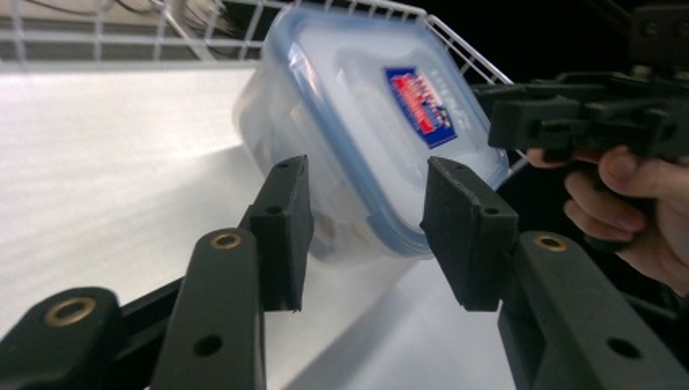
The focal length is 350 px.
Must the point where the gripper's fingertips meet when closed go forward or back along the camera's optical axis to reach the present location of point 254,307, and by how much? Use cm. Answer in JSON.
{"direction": "back", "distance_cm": 5.8}

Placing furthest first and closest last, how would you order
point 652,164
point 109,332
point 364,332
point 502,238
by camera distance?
point 364,332 → point 652,164 → point 502,238 → point 109,332

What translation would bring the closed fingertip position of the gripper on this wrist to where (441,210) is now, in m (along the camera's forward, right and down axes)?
(-0.023, 0.014, -0.003)

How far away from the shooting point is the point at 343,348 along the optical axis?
347 millimetres

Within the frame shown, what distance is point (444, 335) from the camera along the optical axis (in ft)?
1.38

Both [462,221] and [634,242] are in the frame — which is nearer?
[462,221]

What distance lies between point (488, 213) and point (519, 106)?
0.12 meters

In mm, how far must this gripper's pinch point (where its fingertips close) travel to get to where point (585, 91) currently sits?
180

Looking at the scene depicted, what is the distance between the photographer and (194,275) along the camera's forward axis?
0.06 m

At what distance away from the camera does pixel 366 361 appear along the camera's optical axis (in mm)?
351

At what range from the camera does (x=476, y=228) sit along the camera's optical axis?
73 mm

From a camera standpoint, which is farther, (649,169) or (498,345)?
(498,345)

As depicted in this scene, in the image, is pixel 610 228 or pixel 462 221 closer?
pixel 462 221

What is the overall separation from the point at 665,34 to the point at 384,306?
33.1 cm

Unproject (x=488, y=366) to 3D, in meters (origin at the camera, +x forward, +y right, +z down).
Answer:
(0.423, 0.176, 0.208)

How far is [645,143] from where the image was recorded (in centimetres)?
16.4

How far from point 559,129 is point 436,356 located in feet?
1.01

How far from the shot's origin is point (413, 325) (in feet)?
1.34

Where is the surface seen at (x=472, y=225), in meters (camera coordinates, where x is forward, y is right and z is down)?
(0.074, 0.027, 0.006)

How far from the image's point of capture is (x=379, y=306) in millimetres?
402

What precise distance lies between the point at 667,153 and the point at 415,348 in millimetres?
303

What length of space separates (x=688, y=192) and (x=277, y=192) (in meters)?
0.22

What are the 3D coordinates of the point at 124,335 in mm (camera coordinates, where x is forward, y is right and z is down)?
(59, -37, 24)

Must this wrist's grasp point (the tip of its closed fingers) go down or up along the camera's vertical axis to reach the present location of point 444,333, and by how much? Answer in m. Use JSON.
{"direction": "down", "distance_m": 0.162}

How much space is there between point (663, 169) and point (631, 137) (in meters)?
0.03

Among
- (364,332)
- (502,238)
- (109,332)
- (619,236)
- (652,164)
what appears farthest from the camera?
(364,332)

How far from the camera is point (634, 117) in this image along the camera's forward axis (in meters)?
0.17
